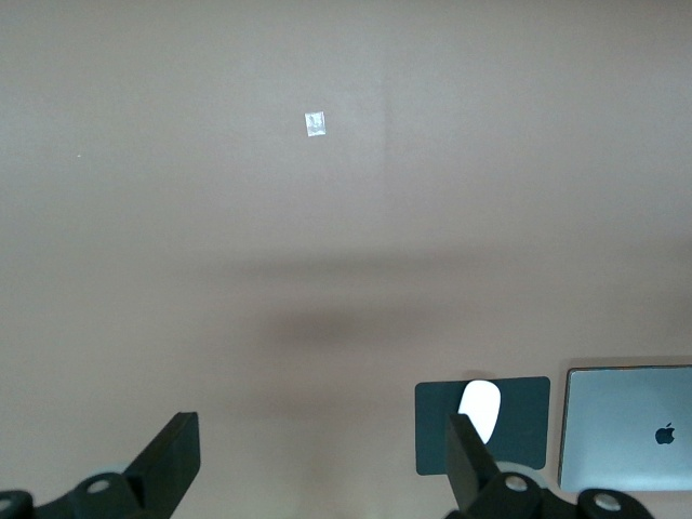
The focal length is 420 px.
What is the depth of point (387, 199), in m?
0.58
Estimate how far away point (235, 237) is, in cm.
58.9
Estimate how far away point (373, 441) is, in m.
0.66
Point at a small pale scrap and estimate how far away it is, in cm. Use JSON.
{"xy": [314, 119], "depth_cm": 55.5}
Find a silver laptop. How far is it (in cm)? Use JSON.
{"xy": [628, 415], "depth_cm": 63.8}
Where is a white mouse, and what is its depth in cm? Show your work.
Position in the image: (479, 404)
Edge pixels: (459, 404), (498, 415)
Size in pixels = sqrt((498 - 459)^2 + (415 - 404)^2) = 41 px
True size: about 6.2 cm
Depth = focal length * true size / size in pixels = 420 * 6.2 / 41 = 63.5 cm
